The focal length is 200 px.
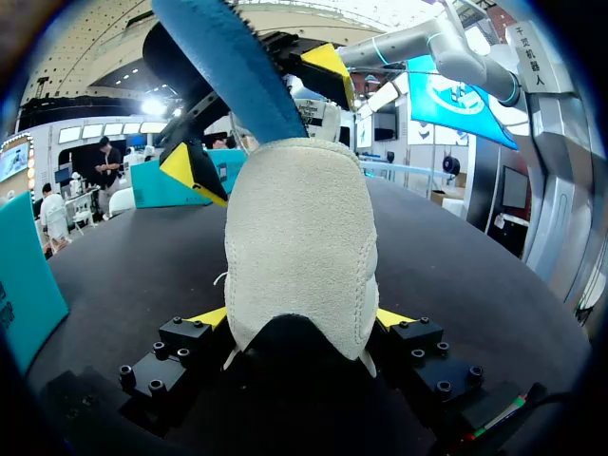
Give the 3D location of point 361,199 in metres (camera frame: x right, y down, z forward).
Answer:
(0.022, -0.012, 0.071)

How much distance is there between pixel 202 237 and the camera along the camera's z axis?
284 millimetres

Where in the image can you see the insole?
(223,66)

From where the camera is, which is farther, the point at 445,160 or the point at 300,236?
the point at 445,160

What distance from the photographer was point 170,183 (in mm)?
445

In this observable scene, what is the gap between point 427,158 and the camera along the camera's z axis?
3387 millimetres

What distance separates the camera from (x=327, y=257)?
0.217ft

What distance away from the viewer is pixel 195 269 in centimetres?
20.5

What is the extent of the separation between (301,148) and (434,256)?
0.825 feet

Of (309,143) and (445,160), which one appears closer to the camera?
(309,143)

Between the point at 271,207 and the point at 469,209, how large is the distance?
208.8 cm

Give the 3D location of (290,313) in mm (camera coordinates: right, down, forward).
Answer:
(-4, 27, 65)

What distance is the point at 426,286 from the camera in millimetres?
175

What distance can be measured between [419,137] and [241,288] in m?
4.964

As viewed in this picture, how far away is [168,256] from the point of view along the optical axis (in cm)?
22.6

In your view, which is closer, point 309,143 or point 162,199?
point 309,143

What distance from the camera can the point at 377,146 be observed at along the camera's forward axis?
5280 mm
